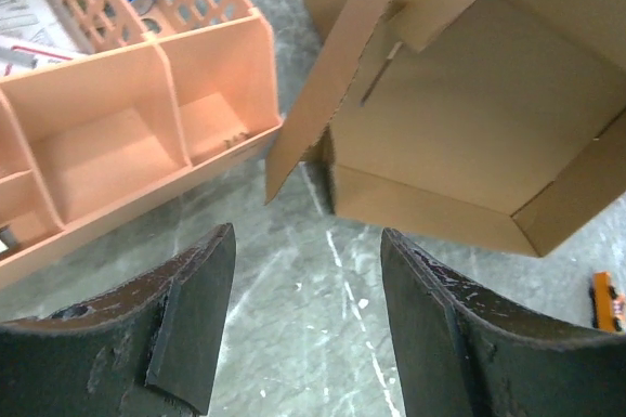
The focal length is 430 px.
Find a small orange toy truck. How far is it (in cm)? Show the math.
Pixel: (608, 300)
Edges: (592, 302), (625, 302)
Span in the image = 625 − 592 = 33 px
Physical span ≈ 3.8 cm
Distance from the camera = focal length × physical span ÷ span in the image = 430 × 3.8 ÷ 33 = 49.5 cm
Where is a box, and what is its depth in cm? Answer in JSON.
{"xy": [487, 111], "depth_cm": 37.5}
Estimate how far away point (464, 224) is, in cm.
41.6
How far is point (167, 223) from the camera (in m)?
0.283
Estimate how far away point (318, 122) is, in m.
0.258
